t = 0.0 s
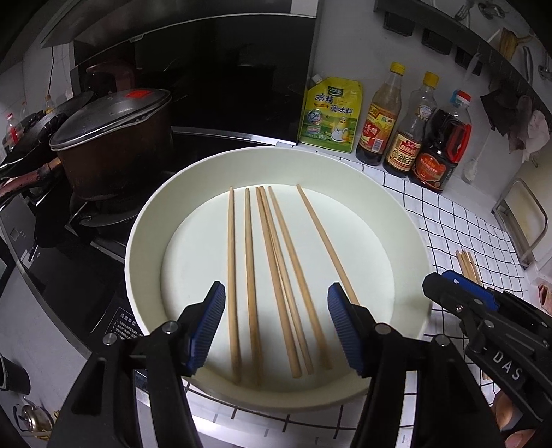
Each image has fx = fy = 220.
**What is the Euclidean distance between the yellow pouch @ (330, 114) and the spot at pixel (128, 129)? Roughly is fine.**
Straight line: 411 mm.

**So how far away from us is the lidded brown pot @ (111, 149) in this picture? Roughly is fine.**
Around 180 mm.

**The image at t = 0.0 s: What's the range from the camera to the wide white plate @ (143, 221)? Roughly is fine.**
Somewhere near 180 mm.

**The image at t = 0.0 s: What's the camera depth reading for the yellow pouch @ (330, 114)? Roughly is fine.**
Roughly 438 mm.

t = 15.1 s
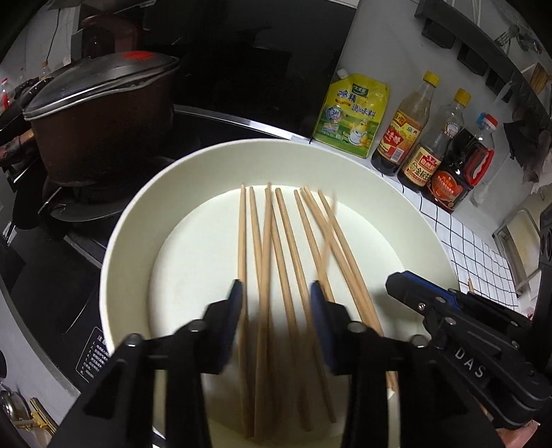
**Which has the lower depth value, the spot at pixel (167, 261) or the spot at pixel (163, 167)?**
The spot at pixel (167, 261) is closer to the camera.

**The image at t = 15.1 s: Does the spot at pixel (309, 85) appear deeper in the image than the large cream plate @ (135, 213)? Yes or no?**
Yes

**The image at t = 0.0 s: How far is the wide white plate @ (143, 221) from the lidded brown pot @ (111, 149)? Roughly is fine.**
Around 99 mm, point to point.

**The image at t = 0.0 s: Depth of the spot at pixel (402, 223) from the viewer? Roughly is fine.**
221 mm or so.

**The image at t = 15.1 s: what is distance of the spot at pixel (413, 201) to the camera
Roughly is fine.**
Roughly 341 mm from the viewpoint.

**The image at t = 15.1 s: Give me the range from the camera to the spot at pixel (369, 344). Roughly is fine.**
Depth: 65 mm.

